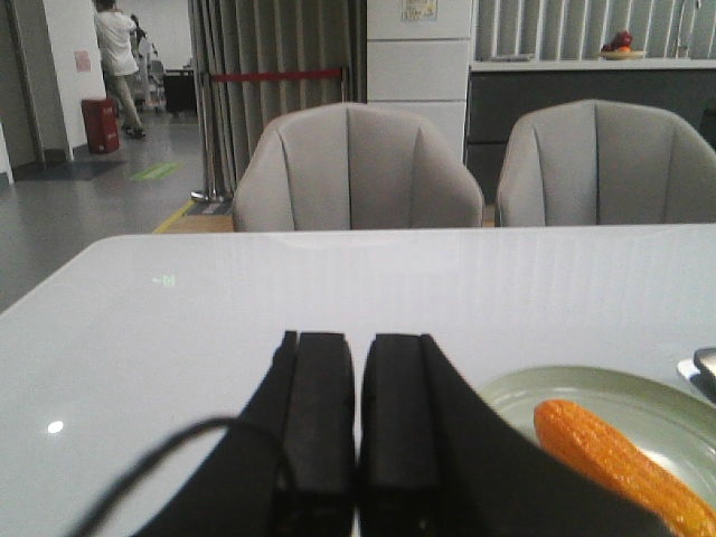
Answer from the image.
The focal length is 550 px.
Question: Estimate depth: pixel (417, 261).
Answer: Around 76.1 centimeters.

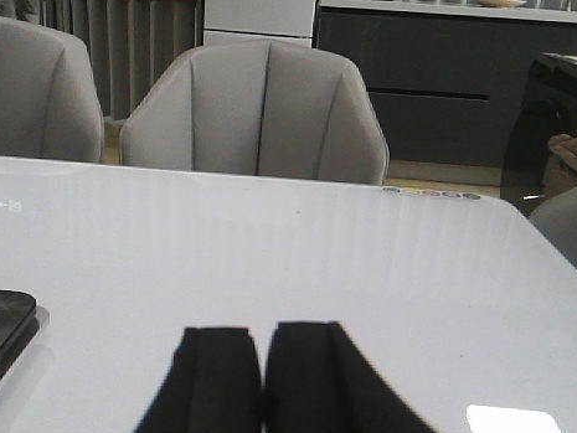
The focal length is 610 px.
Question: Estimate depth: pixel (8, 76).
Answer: Around 114.1 centimeters.

